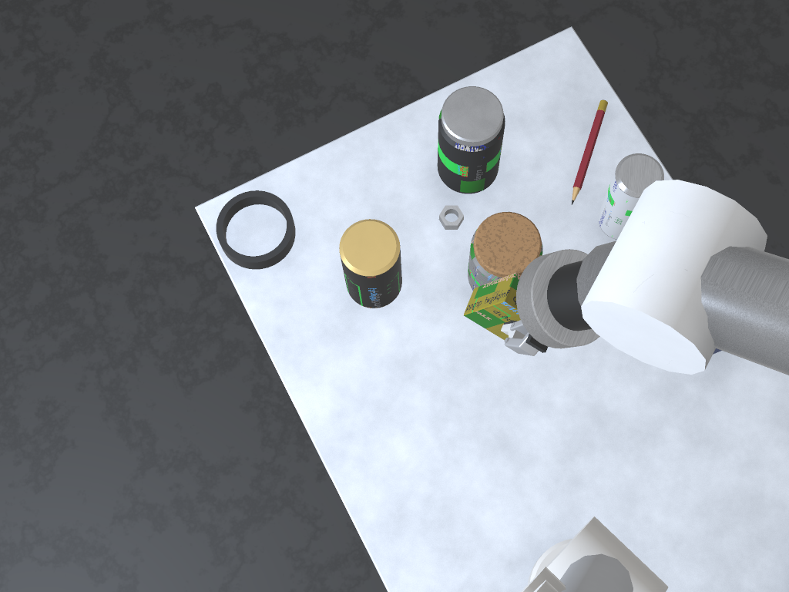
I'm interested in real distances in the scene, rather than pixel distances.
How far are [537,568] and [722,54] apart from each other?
1591mm

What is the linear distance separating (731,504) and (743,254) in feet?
1.797

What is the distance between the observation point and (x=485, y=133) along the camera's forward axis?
4.014 ft

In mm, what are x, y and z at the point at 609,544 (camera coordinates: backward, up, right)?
(-1033, -229, 199)

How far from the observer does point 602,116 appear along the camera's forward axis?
1.376 metres

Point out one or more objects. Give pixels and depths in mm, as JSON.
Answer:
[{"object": "pencil", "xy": [589, 149], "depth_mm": 1360}, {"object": "can", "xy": [627, 191], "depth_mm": 1209}]

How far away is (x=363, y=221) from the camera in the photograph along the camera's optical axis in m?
1.217

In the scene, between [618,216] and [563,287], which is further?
[618,216]

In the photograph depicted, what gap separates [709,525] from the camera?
1225 millimetres

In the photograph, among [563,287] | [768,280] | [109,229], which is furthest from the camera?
[109,229]

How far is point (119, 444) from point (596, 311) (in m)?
1.578

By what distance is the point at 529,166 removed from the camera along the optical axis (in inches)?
53.75

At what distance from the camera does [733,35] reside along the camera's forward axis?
2.444 metres

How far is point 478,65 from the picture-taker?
2.436 meters

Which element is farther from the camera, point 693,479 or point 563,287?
point 693,479

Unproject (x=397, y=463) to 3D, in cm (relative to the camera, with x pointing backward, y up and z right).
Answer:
(-125.5, -18.8, 0.3)

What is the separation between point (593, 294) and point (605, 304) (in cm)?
1.5

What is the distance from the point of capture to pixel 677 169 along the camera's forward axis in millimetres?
2347
